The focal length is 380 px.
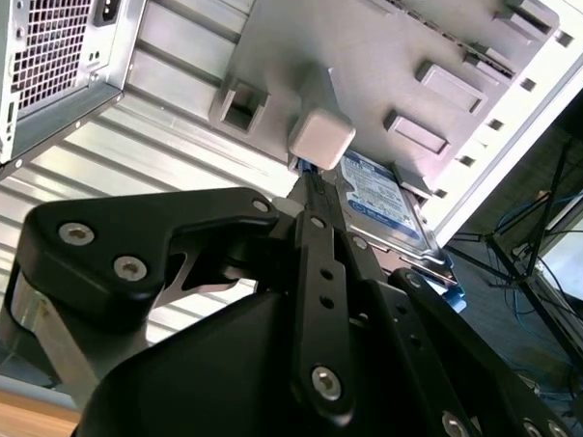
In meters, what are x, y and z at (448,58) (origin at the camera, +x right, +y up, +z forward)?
(0.127, 0.129, 0.309)

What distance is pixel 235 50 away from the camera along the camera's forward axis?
31.1 cm

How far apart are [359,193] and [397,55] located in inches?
4.90

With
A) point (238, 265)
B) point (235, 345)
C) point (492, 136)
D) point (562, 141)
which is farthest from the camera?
point (562, 141)

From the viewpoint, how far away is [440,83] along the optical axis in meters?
0.309

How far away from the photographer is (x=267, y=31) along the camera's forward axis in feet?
0.991

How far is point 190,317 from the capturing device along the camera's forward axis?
1.565ft

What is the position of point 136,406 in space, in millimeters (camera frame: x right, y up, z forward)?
(-22, -27, 54)

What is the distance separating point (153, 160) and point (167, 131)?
3.4 centimetres

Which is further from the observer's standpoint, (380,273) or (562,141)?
(562,141)

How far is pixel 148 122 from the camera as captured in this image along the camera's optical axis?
34.9 cm

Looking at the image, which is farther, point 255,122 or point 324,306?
point 255,122

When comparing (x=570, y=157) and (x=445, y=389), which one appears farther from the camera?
(x=570, y=157)

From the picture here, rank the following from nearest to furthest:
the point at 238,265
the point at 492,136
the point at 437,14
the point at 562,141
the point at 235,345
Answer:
the point at 235,345, the point at 238,265, the point at 437,14, the point at 492,136, the point at 562,141

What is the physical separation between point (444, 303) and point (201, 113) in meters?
0.290

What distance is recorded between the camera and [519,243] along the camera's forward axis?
135.7cm

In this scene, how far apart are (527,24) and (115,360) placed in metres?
0.331

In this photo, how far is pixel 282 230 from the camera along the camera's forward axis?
117 mm

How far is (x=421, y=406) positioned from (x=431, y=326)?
39 millimetres

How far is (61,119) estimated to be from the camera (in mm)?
245

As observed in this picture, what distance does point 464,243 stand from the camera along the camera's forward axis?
1.286 metres

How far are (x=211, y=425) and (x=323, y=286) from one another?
0.041 metres

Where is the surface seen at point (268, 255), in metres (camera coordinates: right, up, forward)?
(-0.007, -0.011, 0.111)
